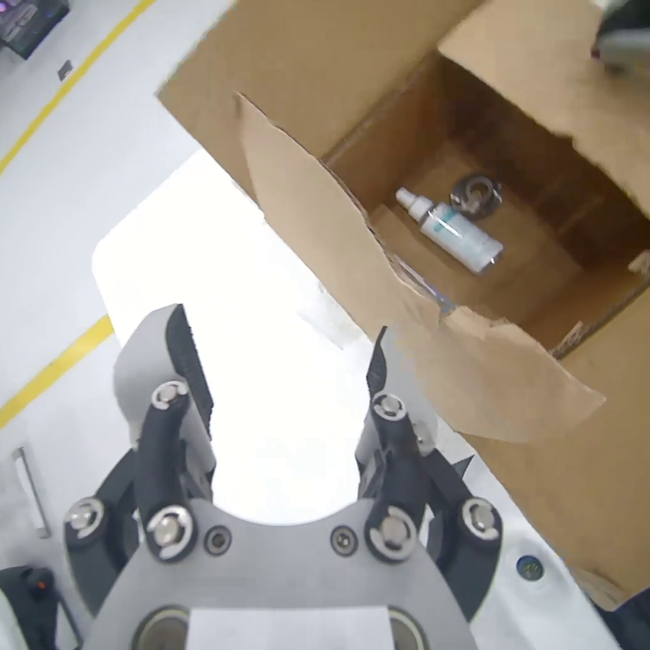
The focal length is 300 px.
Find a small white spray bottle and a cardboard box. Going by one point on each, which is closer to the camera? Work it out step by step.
Small white spray bottle: pixel (441, 222), depth ~ 33.3 cm
Cardboard box: pixel (352, 112), depth ~ 24.1 cm
Compare the depths: 24.1 < 33.3
Closer to the camera: cardboard box
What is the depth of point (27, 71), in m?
1.732
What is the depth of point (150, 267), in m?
0.511
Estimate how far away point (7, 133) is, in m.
1.737
